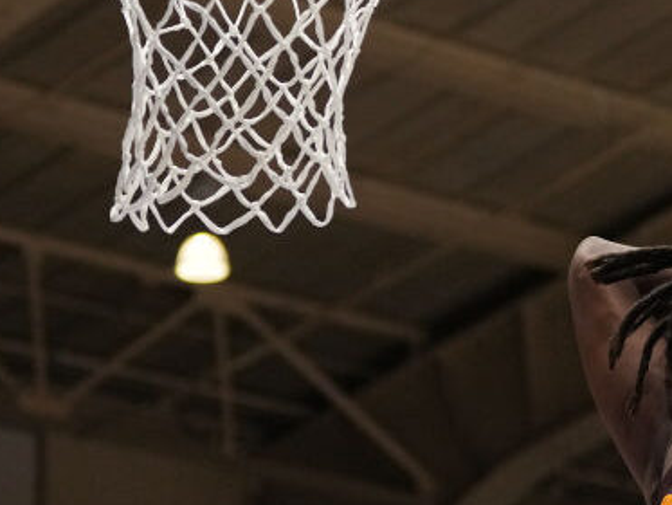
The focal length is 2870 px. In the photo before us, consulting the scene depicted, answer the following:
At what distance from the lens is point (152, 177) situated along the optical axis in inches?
276

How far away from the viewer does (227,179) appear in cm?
731

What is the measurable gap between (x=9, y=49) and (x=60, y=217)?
2.26 m

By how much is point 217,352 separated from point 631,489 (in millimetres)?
4516

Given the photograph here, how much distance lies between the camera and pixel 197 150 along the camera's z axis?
1544 cm

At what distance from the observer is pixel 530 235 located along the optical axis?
1967 cm

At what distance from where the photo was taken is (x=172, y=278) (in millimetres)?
19568

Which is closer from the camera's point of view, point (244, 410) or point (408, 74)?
point (408, 74)

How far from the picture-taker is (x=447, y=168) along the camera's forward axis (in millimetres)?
19070

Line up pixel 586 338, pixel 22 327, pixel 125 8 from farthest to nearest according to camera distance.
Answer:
1. pixel 22 327
2. pixel 125 8
3. pixel 586 338

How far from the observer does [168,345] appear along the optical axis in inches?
838

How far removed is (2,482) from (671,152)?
18.9 ft

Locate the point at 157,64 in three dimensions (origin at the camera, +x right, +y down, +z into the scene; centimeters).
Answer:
(-83, -87, 1335)

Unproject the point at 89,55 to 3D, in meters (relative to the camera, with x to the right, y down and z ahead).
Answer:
(-1.48, -1.18, 17.31)

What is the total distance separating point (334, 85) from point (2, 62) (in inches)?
406

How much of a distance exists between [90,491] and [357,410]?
7.09 feet

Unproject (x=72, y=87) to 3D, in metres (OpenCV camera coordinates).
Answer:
(-1.61, -1.01, 17.63)

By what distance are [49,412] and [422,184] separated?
9.98ft

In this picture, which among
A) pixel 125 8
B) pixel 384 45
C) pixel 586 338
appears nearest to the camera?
pixel 586 338

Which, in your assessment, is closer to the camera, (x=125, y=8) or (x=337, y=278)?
(x=125, y=8)

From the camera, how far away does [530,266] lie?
20.3m

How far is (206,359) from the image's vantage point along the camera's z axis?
2154 cm
